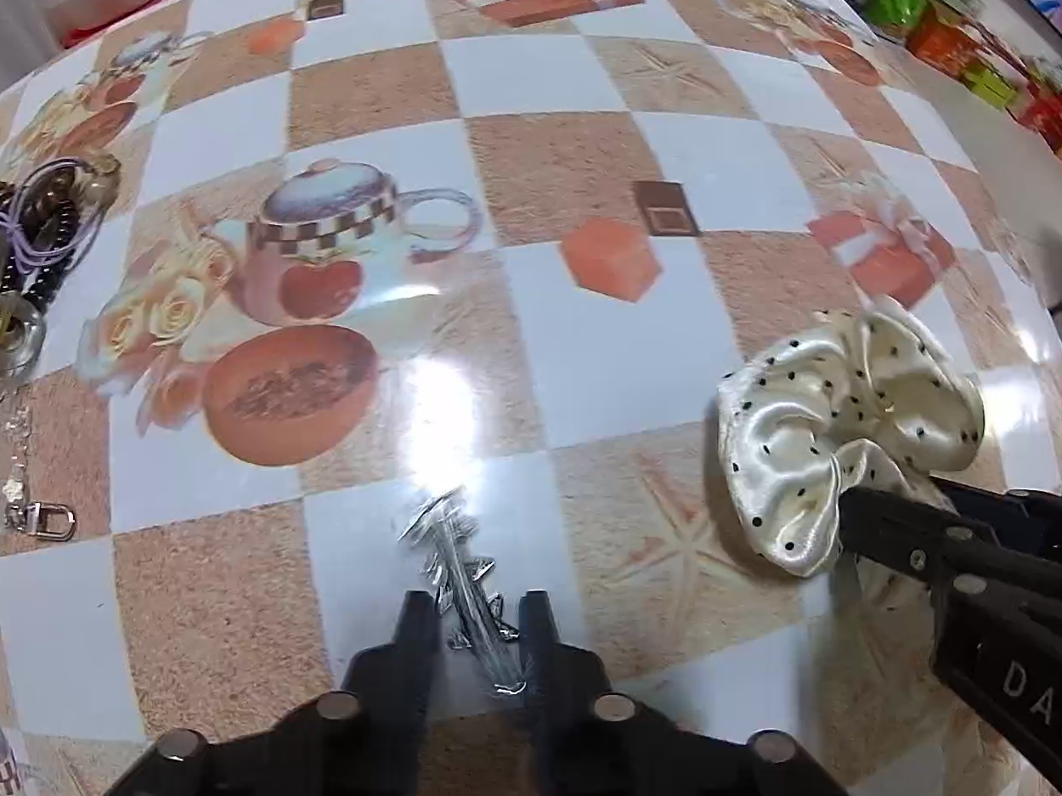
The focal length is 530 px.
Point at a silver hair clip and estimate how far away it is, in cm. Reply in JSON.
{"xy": [469, 598], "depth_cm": 12.9}
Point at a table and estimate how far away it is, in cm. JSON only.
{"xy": [380, 88], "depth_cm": 16.6}
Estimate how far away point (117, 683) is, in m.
0.123
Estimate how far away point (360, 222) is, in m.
0.152
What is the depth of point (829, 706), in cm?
12.3
